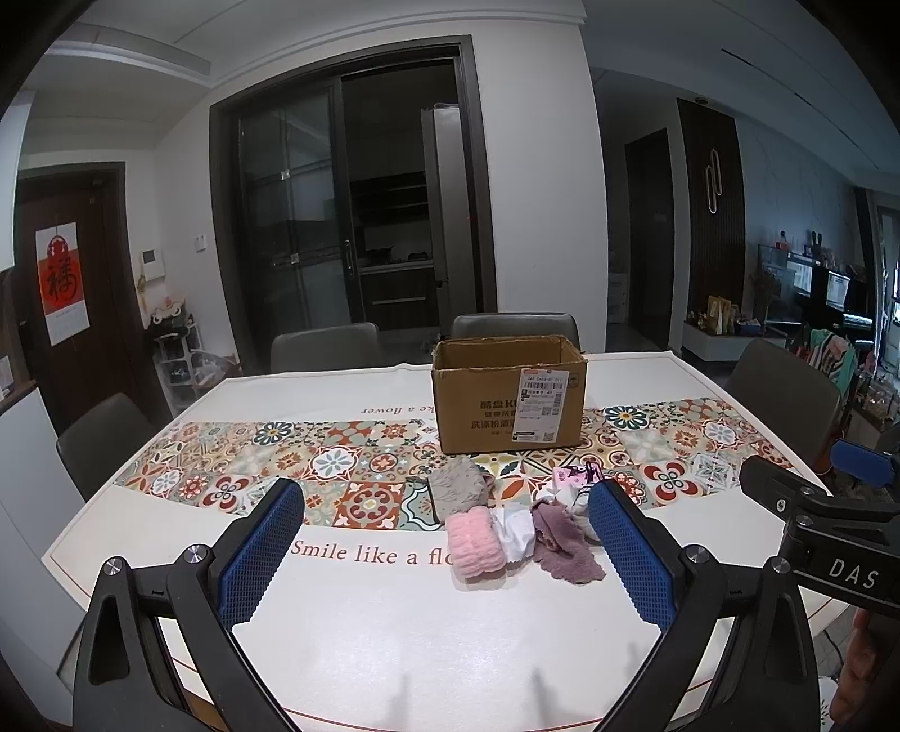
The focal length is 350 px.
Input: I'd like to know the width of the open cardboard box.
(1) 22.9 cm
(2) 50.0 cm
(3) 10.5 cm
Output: 1
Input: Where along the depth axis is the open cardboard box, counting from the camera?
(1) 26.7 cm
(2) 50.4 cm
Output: 2
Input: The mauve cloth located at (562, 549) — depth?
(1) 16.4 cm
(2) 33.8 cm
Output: 2
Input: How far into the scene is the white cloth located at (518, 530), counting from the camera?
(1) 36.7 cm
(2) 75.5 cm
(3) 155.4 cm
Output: 1
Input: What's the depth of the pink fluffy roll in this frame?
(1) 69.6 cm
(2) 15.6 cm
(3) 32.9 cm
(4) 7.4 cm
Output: 3
